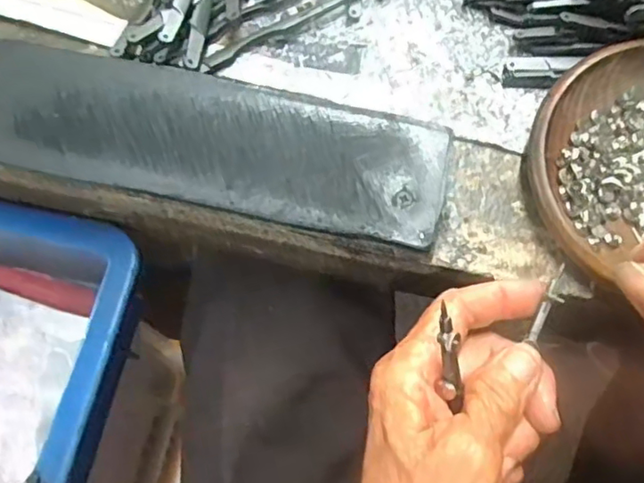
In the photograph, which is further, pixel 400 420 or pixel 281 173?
pixel 281 173

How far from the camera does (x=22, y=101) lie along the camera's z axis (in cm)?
25.8

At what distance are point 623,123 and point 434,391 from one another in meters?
0.142

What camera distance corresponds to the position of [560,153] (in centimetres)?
24.6

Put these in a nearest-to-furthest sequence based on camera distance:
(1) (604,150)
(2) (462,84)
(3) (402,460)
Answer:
1. (3) (402,460)
2. (1) (604,150)
3. (2) (462,84)

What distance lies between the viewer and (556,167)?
244 mm

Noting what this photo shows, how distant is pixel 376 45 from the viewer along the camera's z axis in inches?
11.02

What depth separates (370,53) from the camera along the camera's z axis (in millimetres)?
278

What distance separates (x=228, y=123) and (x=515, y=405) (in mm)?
160

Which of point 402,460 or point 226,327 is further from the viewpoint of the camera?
point 226,327

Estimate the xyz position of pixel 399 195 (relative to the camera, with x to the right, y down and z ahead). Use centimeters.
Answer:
(3.2, -1.9, 24.2)

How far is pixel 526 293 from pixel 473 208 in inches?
1.70

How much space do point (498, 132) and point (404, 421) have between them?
0.139 metres

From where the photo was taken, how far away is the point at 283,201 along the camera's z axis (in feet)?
0.791

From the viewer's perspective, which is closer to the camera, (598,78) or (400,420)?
(400,420)

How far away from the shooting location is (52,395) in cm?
26.7

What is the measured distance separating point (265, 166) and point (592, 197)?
135 millimetres

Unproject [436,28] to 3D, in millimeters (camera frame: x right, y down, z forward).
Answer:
(55, -103, 284)

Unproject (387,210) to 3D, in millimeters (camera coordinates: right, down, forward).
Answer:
(27, -13, 240)

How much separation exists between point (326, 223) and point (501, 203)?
7.8cm

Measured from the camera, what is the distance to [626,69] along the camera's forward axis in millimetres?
257

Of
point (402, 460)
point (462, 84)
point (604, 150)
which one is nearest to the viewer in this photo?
point (402, 460)

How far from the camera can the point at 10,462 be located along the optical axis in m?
0.321
